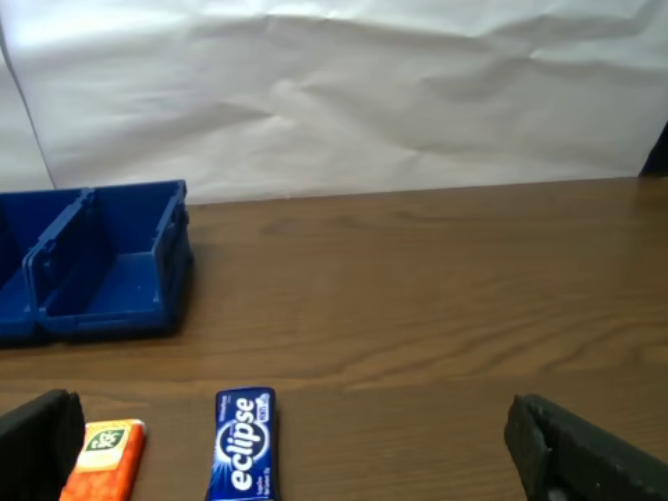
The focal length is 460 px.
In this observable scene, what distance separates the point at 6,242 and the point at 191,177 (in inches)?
8.72

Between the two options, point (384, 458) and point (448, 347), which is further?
point (448, 347)

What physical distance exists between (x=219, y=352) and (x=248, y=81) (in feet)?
1.089

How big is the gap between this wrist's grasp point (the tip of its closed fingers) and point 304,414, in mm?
215

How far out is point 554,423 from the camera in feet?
0.269

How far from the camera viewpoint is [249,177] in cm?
58.3

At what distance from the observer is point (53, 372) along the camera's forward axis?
1.064 feet

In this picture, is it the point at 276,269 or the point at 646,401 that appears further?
the point at 276,269

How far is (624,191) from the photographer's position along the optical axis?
0.597 m

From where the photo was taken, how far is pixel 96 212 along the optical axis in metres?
0.438

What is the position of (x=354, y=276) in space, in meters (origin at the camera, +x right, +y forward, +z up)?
(0.018, 0.435, -0.025)

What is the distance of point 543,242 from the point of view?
1.595 ft

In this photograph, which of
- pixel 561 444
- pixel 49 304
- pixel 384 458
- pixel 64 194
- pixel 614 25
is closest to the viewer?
pixel 561 444

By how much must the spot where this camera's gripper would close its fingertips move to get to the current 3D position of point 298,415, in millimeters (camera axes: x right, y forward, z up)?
(-17, 199, -78)

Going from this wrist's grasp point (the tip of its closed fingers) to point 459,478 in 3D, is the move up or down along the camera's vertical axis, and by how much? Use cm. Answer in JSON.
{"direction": "down", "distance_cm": 10.0}

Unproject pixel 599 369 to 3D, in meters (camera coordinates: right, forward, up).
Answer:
(0.188, 0.334, -0.085)

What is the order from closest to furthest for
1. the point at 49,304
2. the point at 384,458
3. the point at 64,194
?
1. the point at 384,458
2. the point at 49,304
3. the point at 64,194

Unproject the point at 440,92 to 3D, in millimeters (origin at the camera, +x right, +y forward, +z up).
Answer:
(127, 556, 190)

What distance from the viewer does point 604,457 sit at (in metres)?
0.069

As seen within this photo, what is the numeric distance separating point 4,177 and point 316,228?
414 millimetres

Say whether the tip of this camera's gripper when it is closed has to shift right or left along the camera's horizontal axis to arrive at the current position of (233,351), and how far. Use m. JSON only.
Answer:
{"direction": "left", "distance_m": 0.072}

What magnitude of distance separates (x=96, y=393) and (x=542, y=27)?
22.91 inches

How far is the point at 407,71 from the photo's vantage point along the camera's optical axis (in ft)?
1.773

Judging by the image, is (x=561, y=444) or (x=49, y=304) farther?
(x=49, y=304)

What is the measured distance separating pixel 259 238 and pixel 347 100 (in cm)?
20.1

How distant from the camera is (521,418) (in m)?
0.094

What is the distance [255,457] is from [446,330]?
0.190m
